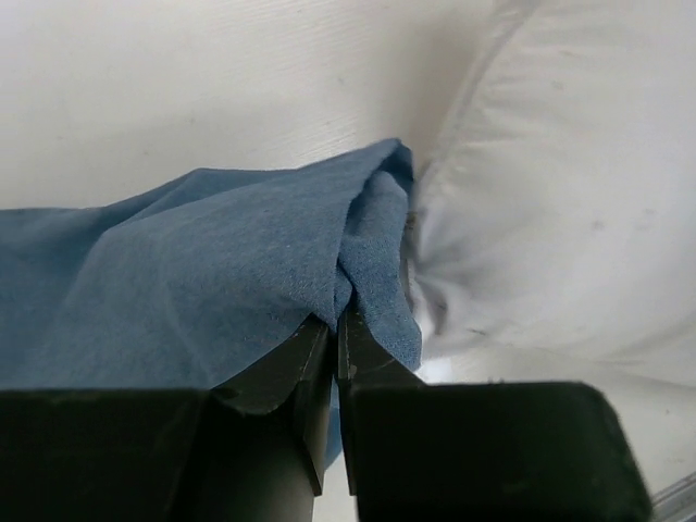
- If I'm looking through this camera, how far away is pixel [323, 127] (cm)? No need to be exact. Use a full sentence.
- From the lens, pixel [323, 127] is about 36 cm away.
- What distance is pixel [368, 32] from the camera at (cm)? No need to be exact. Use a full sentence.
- The range from the camera to pixel [368, 32] is 36 cm.
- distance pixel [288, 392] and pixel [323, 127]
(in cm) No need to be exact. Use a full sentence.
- From pixel [288, 392] to pixel [323, 127] it is 32 cm.
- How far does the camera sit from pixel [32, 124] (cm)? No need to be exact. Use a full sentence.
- The distance from the camera to pixel [32, 124] is 32 cm.
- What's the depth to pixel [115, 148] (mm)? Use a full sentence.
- The camera sees pixel [115, 148] at a depth of 332 mm.
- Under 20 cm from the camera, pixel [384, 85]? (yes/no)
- no
